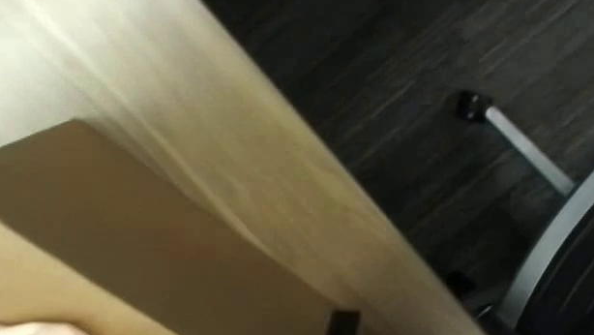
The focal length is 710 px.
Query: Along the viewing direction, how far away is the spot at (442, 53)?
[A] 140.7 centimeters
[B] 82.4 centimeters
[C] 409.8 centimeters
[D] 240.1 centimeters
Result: A
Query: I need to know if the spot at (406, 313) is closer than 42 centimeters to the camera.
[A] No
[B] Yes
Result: A
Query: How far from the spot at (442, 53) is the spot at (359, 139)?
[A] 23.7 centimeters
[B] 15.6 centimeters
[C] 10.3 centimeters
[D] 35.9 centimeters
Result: A
